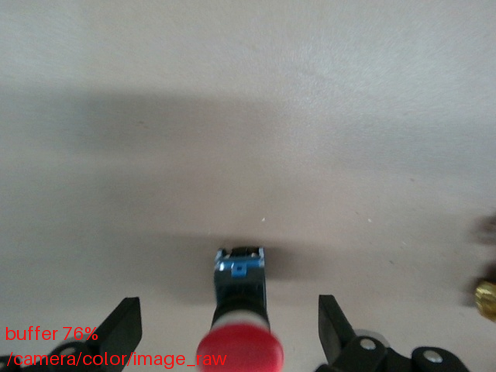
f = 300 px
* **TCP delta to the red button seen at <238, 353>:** right 0.005 m; down 0.005 m; back 0.037 m
